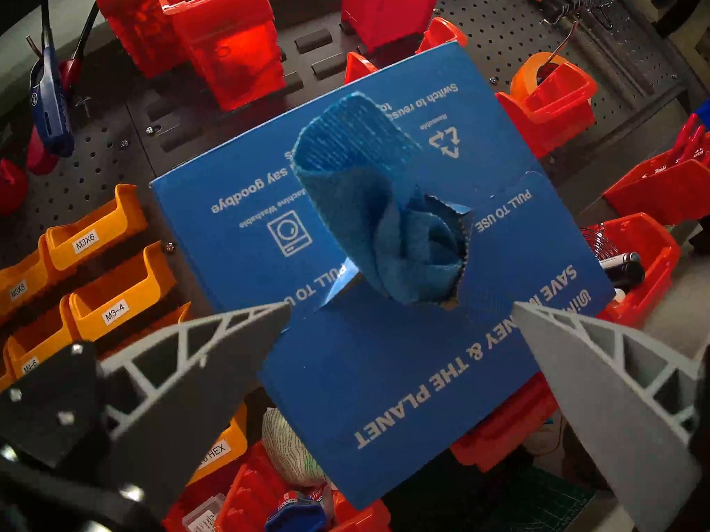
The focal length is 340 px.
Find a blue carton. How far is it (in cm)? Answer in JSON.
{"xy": [377, 381], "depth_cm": 14.9}
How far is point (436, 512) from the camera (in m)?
0.28
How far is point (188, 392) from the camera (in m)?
0.06
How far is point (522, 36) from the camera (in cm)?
54.5
